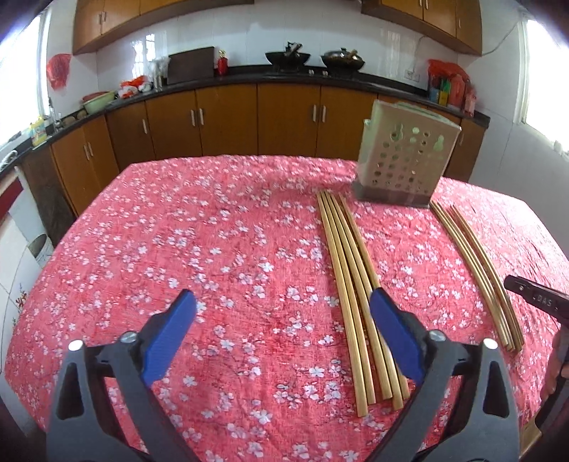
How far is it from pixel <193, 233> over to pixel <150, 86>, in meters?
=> approx. 1.940 meters
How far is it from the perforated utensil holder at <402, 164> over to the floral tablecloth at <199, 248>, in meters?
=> approx. 0.270 meters
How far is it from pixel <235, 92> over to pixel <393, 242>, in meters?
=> approx. 1.252 meters
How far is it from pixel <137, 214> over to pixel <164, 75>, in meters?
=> approx. 1.815 meters
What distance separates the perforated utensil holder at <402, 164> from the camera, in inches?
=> approx. 9.9 inches
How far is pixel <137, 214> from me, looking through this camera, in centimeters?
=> approx. 25.9 centimeters
